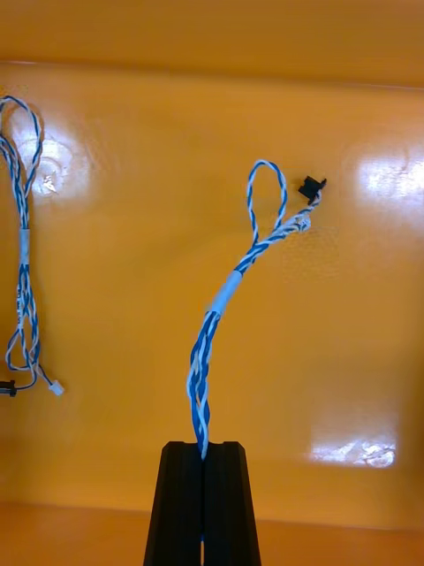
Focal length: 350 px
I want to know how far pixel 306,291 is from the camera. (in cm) About 19.5 cm from the camera.
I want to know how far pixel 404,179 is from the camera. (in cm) About 18.0 cm from the camera.
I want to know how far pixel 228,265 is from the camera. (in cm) About 19.2 cm from the camera.
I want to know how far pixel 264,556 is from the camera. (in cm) About 21.0 cm from the camera.
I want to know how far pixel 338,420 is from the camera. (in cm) About 21.2 cm from the camera.
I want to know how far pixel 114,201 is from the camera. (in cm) About 18.6 cm from the camera.
